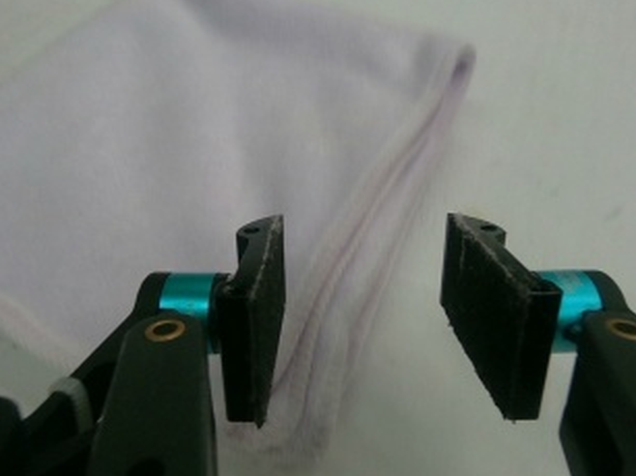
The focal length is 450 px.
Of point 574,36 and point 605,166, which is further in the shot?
point 574,36

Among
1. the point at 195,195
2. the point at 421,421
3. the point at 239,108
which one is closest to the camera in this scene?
the point at 421,421

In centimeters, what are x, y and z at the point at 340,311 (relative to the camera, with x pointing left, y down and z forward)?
(-0.8, 2.5, 15.5)

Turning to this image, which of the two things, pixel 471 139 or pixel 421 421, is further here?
pixel 471 139

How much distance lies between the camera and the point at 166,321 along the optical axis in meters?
0.069

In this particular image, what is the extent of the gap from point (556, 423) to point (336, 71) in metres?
0.189

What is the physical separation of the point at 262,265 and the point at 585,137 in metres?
0.187

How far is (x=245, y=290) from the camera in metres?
0.072

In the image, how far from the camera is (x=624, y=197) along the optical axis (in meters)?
0.181

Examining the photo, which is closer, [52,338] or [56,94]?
[52,338]

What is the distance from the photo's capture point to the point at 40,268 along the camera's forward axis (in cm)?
17.1

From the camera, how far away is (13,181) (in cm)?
19.8

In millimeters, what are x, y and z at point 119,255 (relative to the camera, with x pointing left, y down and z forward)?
(76, 7, 173)

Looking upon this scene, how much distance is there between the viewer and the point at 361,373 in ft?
0.466

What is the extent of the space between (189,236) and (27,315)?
62 millimetres

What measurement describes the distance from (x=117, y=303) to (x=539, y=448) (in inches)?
5.63

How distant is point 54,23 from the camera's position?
0.923ft

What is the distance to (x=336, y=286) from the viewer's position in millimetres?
160

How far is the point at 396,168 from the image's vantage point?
0.195 m

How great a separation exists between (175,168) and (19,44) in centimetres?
16.0

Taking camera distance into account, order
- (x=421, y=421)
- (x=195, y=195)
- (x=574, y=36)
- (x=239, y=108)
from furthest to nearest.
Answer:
(x=574, y=36)
(x=239, y=108)
(x=195, y=195)
(x=421, y=421)

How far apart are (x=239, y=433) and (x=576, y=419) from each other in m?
0.094

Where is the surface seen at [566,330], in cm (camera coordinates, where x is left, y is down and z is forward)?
(-4.1, 1.5, 7.3)
